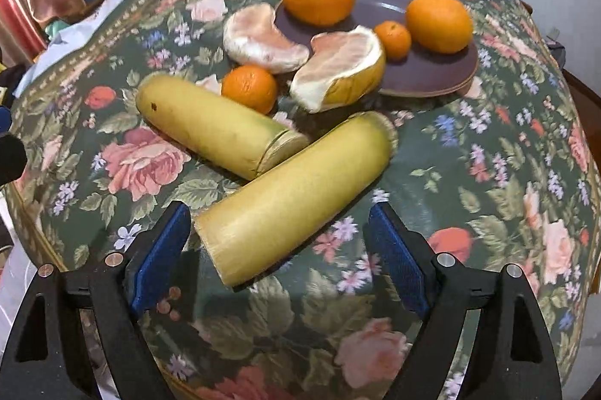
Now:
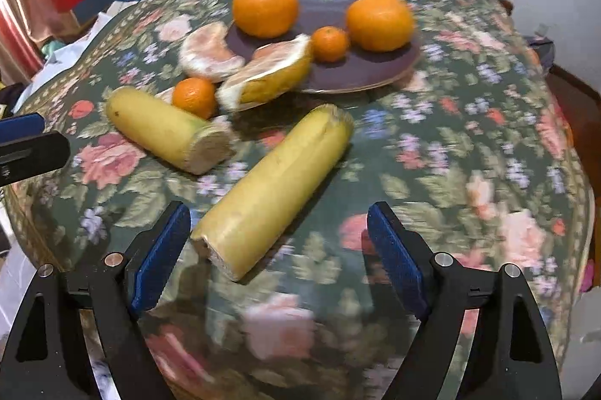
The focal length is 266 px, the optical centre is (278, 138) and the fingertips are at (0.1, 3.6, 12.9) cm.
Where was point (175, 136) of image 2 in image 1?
[241, 139]
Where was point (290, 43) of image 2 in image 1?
[356, 36]
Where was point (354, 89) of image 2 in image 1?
[430, 94]
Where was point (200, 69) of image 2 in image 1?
[257, 57]
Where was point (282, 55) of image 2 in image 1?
[357, 50]
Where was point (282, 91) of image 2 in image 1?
[366, 91]
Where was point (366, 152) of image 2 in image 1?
[442, 162]
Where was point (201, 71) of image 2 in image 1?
[259, 59]
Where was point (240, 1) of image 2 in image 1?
out of view
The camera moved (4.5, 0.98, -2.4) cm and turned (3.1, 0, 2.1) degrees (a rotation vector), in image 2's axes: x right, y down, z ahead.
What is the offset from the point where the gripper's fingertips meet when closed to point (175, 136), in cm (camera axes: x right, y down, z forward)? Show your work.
Same point in image 1: (241, 139)
Lens distortion: too large to triangulate
Depth by eye ≈ 15.0 cm
Right of the camera ≈ -6.1 cm
Down from the camera ≈ -0.1 cm
Offset = (right, down, depth) - fingertips = (-6.1, -0.1, 15.0) - (0.1, 3.6, 12.9) = (-6.2, -3.7, 2.1) cm
Between the fingers? no
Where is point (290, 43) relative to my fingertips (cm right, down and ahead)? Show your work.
Same point in image 1: (356, 36)
Lens distortion: too large to triangulate
Depth by eye ≈ 19.9 cm
Right of the camera ≈ 1.0 cm
Down from the camera ≈ -7.5 cm
Offset = (right, down, depth) - fingertips = (1.0, -7.5, 19.9) - (0.1, 3.6, 12.9) = (0.9, -11.1, 7.0) cm
Between the fingers? no
